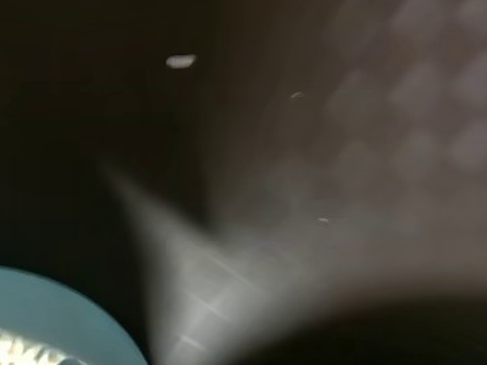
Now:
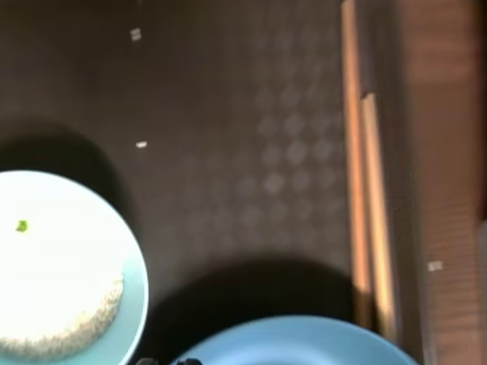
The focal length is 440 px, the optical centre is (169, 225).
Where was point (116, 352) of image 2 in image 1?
out of view
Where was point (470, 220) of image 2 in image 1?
out of view
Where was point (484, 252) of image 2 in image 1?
out of view
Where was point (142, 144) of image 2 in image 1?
[181, 62]
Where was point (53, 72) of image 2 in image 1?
out of view
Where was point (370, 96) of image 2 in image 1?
out of view
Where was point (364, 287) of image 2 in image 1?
out of view
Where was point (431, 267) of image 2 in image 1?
out of view
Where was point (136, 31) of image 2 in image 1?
out of view
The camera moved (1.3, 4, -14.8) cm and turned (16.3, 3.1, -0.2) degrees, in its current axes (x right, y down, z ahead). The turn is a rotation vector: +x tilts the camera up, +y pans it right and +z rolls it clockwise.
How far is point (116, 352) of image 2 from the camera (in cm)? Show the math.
Match in image 1: out of view, so can't triangulate
Depth by eye: about 22.9 cm
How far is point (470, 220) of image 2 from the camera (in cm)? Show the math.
Match in image 1: out of view, so can't triangulate
Depth by eye: about 29.2 cm
